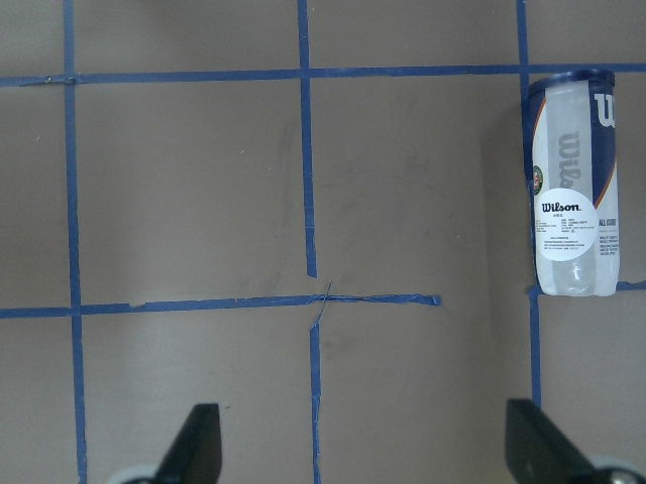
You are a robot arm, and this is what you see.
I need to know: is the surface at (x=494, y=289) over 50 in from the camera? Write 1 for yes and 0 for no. 0
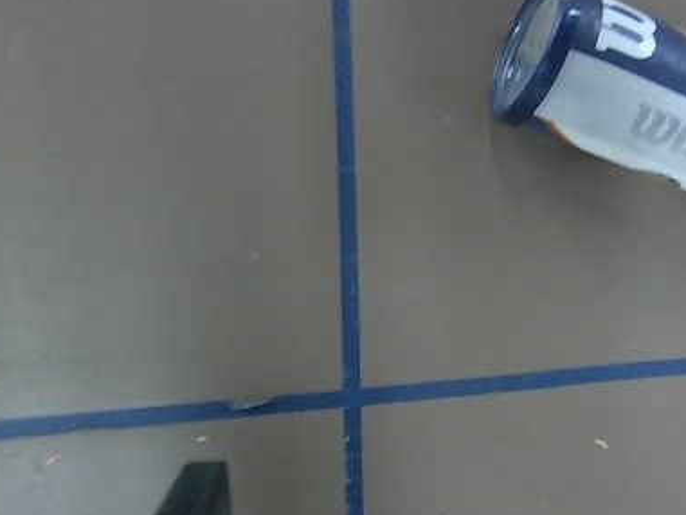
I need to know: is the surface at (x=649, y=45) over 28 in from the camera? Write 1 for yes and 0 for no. 0
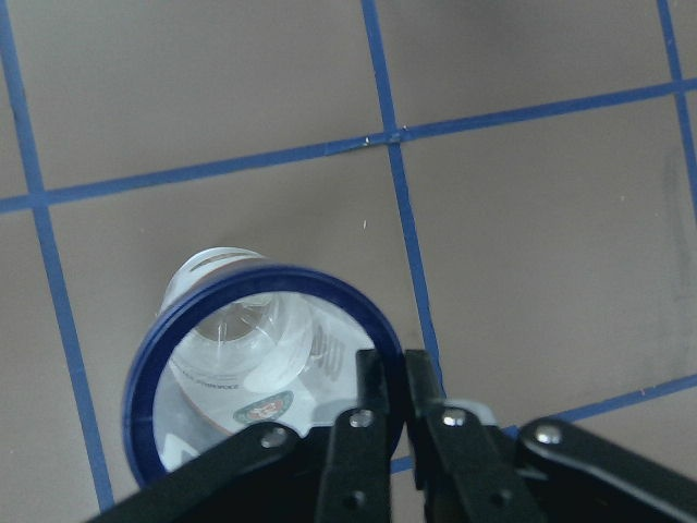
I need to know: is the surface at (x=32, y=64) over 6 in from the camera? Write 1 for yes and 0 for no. 1
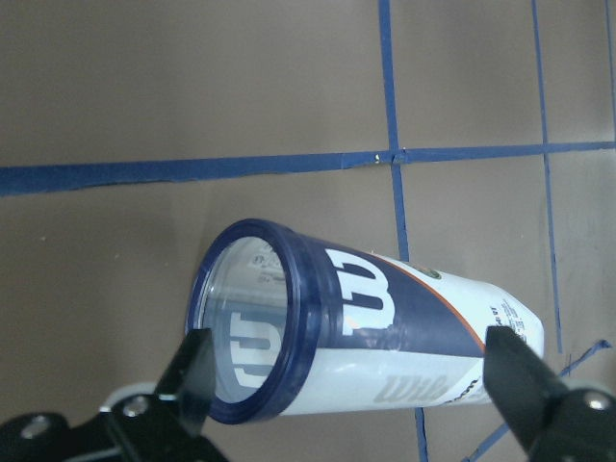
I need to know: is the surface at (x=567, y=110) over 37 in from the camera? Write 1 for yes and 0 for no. 0
